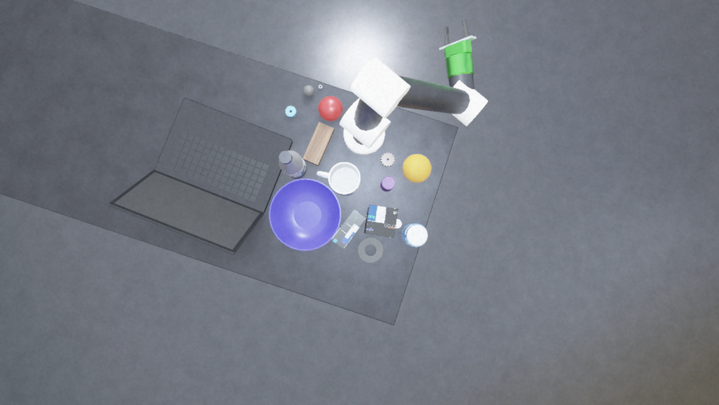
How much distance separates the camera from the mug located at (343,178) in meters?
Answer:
1.42
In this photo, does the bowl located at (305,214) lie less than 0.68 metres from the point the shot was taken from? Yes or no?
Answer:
No.
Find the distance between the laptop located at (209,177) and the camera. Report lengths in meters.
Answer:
1.41
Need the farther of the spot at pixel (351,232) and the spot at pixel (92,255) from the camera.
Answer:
spot at pixel (92,255)
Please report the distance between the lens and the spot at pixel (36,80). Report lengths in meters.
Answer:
1.44
